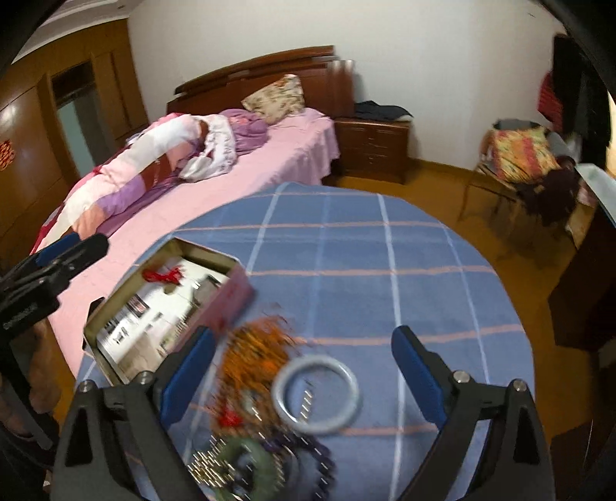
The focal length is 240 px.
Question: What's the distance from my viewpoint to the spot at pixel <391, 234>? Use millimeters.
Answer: 315 millimeters.

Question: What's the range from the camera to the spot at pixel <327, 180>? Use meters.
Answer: 1.704 meters.

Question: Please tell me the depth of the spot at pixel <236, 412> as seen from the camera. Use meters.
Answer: 0.172 meters.

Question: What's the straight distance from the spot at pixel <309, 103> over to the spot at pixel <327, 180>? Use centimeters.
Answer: 63.5 centimeters.

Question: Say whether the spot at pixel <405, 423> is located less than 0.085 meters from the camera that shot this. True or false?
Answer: False.

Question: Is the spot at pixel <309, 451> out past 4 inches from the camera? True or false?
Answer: True.

